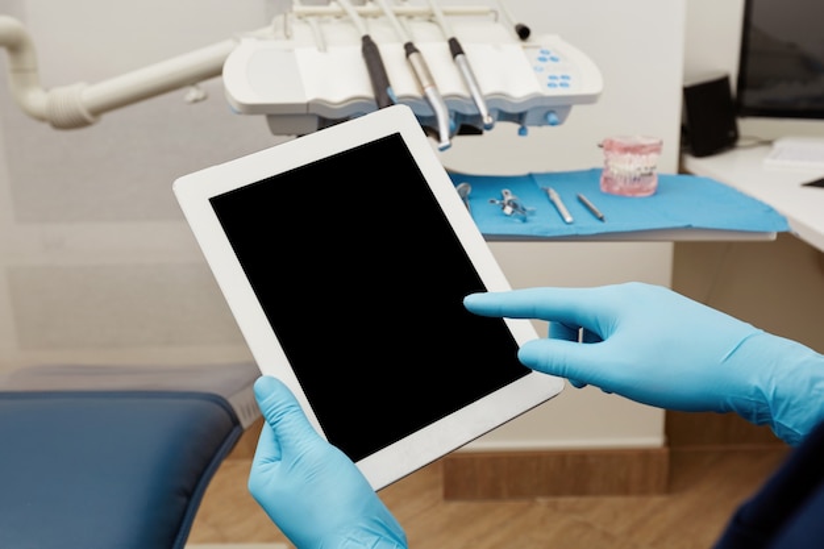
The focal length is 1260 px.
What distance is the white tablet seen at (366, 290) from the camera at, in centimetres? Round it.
86 centimetres
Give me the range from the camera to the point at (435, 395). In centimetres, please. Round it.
85 centimetres
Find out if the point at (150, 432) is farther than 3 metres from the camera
no
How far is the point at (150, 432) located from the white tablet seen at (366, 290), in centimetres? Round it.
41 centimetres
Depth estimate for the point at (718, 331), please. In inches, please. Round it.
33 inches
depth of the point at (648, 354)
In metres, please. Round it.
0.84 metres
